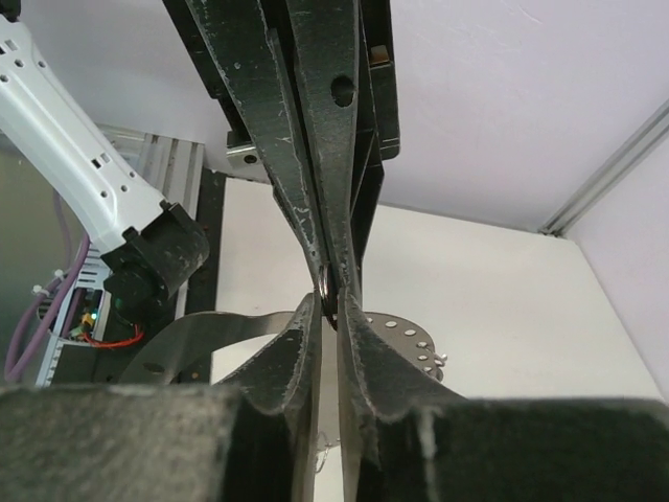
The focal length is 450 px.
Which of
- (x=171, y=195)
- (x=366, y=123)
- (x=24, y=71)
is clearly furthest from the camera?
(x=171, y=195)

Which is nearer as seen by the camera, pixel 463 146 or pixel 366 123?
pixel 366 123

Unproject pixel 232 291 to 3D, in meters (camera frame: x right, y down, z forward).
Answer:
(-0.130, 0.051, 0.575)

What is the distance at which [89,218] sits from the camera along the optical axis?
0.393 meters

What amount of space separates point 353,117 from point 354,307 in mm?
63

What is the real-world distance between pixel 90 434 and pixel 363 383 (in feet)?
0.169

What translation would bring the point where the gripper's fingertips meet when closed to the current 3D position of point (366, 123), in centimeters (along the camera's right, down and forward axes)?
(1.5, -6.9, 3.5)

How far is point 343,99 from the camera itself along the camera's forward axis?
0.147 m

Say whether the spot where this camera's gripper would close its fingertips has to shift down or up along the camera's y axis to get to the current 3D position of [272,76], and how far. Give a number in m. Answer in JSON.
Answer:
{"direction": "up", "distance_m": 0.072}

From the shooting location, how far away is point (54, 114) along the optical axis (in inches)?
14.36

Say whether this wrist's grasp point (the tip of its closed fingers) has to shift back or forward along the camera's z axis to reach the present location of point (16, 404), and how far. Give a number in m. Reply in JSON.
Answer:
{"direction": "back", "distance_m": 0.116}

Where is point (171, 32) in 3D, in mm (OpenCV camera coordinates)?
(-213, -285, 584)

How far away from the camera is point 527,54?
65.9cm

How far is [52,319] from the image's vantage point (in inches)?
18.64

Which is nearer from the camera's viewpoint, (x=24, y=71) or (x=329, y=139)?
(x=329, y=139)

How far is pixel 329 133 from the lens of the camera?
0.482ft

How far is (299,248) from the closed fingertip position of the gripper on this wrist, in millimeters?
510

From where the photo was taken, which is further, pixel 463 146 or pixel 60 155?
pixel 463 146

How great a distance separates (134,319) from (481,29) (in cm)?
58.3

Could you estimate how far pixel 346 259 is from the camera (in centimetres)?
15.7

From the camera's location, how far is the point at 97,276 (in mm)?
522

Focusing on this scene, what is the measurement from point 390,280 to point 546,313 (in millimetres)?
283

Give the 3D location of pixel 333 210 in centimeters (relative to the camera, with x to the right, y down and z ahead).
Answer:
(0.0, -1.4, 15.3)

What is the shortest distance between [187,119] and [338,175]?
609 millimetres

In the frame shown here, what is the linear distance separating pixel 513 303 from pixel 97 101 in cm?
71.0

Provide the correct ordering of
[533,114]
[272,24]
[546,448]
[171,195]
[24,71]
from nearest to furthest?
[546,448]
[272,24]
[24,71]
[171,195]
[533,114]

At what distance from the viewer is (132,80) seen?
629mm
